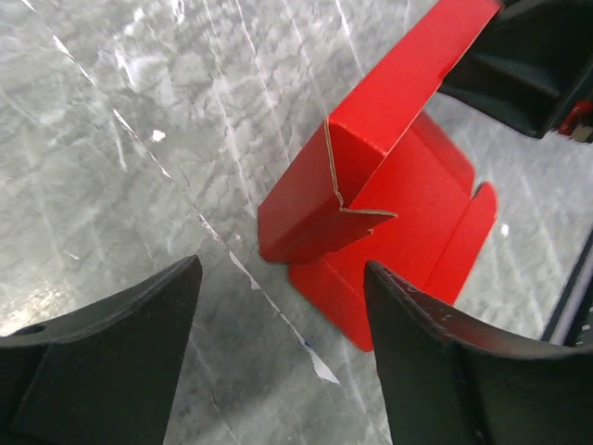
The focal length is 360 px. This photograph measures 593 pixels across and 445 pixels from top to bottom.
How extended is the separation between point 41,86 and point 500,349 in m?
0.19

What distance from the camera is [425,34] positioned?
5.60 inches

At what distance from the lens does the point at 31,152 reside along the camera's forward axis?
14.8cm

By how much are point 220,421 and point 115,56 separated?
0.574 feet

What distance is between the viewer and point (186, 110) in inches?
7.12

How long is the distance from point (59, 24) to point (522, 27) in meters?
0.21

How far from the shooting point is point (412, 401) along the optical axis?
86 mm

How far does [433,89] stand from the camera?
13.0 cm

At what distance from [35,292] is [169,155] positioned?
0.259ft

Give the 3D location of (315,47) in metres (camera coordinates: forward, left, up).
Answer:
(0.226, -0.013, 0.111)

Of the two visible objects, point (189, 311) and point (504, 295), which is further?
point (504, 295)

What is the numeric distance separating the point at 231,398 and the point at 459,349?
0.13m

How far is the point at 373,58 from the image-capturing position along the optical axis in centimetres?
24.7

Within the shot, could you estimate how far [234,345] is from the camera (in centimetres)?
16.6

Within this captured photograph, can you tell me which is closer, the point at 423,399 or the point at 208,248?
the point at 423,399

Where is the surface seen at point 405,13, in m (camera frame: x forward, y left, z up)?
(0.272, -0.083, 0.160)

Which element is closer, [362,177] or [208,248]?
[362,177]

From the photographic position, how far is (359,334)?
193 millimetres

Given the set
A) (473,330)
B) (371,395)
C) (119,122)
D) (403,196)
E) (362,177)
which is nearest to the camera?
(473,330)

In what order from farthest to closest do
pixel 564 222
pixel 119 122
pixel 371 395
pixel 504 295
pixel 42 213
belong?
pixel 564 222 → pixel 504 295 → pixel 371 395 → pixel 119 122 → pixel 42 213

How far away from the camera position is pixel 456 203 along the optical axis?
0.25 m

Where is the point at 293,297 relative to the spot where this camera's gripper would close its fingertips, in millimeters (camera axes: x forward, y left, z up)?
(34, -5, -19)

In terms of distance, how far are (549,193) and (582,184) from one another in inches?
2.19

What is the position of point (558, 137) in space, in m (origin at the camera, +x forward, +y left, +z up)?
(0.328, -0.241, 0.080)

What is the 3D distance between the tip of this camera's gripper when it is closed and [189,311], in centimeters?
3.9

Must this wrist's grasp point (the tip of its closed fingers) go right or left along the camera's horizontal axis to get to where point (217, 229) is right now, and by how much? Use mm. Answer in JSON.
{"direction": "left", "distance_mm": 32}

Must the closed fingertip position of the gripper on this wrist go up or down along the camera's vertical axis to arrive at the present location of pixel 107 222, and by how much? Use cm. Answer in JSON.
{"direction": "up", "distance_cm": 1.9}
